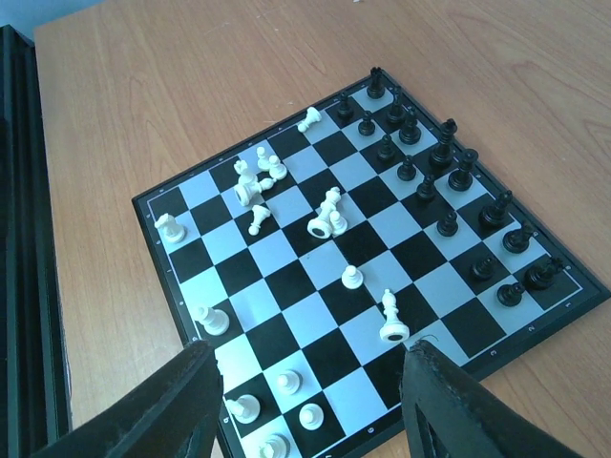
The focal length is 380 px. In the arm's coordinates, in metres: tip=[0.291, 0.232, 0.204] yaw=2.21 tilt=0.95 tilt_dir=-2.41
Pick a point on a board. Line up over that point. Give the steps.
Board: pixel (296, 320)
Spot straight below the gripper: (342, 404)
Offset right in the image ~ -0.033 m
Offset up in the image ~ 0.058 m
Image right, in the arm's axes = (cos(yaw), sin(yaw)) = (cos(2.21), sin(2.21)) = (-0.597, 0.803)
Image up, in the arm's axes = (-sin(yaw), cos(yaw)) = (-0.803, -0.597)
Move = offset right * image right + offset up * image up = -0.033 * (-0.597, 0.803) + 0.058 * (-0.803, -0.597) = (-0.027, -0.061) m
Target = tip + move = (0.291, 0.232) + (-0.027, -0.061) = (0.264, 0.171) m
Distance to move = sqrt((-0.027)**2 + (-0.061)**2) = 0.067 m
Lined up already (within 0.02 m)? 0.067 >= 0.02, so no
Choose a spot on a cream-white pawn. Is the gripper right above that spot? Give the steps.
Cream-white pawn: pixel (173, 231)
Spot straight below the gripper: (342, 404)
Offset right in the image ~ -0.137 m
Offset up in the image ~ 0.131 m
Image right, in the arm's axes = (cos(yaw), sin(yaw)) = (cos(2.21), sin(2.21)) = (-0.597, 0.803)
Image up, in the arm's axes = (-sin(yaw), cos(yaw)) = (-0.803, -0.597)
Move = offset right * image right + offset up * image up = -0.137 * (-0.597, 0.803) + 0.131 * (-0.803, -0.597) = (-0.023, -0.188) m
Target = tip + move = (0.291, 0.232) + (-0.023, -0.188) = (0.268, 0.044) m
Distance to move = sqrt((-0.023)**2 + (-0.188)**2) = 0.189 m
Lined up (within 0.02 m)? 0.189 >= 0.02, so no
